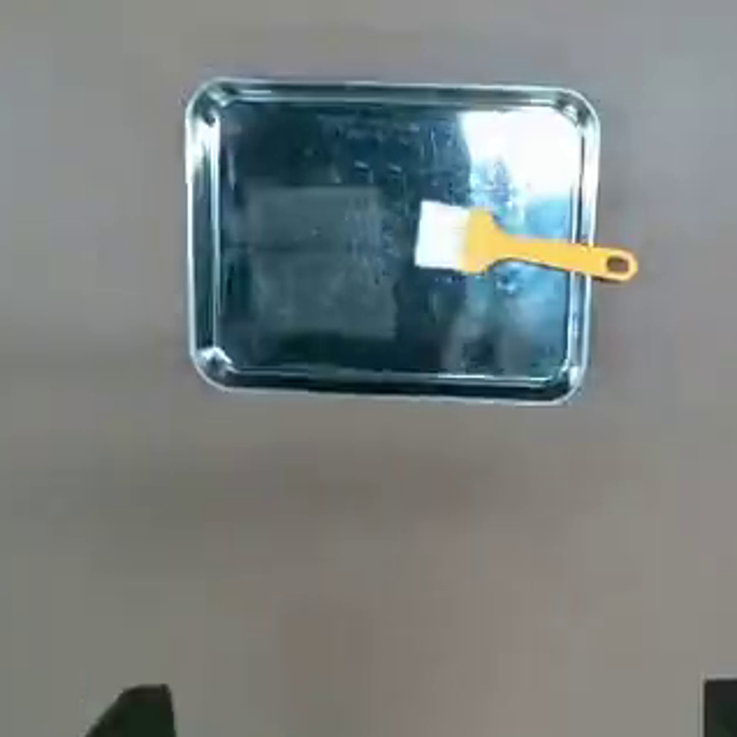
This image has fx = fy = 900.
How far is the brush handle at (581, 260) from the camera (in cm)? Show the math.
Physical size ~ 9.1 cm
Opposite edges: (499, 250), (637, 268)
Apparent size = sqrt((637 - 499)**2 + (268 - 250)**2) = 139 px
Distance from the camera = focal length * physical size / apparent size = 900 * 9.1 / 139 = 58.9 cm
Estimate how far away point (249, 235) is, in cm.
60.2
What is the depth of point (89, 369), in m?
0.626
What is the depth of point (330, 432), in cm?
62.6
